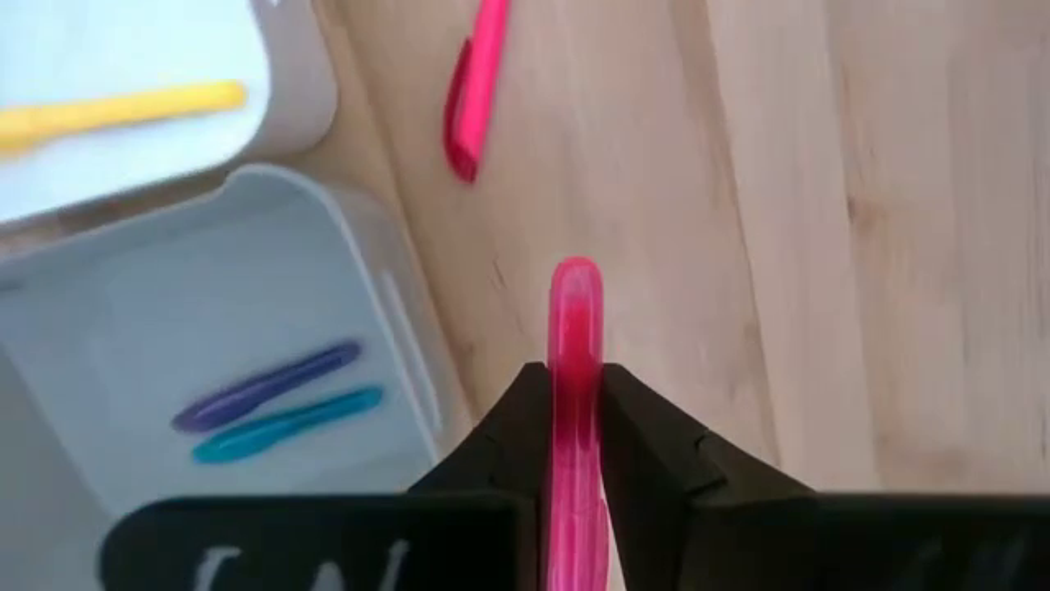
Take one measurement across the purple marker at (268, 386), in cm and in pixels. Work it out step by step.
Real span ~ 9.5 cm
Opposite edges: (175, 428), (361, 345)
Span in pixels = sqrt((361 - 175)**2 + (428 - 345)**2) = 204 px
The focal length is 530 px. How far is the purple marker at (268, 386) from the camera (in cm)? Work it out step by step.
Distance from the camera = focal length * real span / span in pixels = 530 * 9.5 / 204 = 24.7 cm
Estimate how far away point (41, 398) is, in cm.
23.4
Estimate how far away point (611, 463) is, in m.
0.089
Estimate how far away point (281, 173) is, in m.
0.140
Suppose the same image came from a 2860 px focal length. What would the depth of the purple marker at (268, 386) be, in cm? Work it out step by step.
Distance from the camera = focal length * real span / span in pixels = 2860 * 9.5 / 204 = 133.2 cm
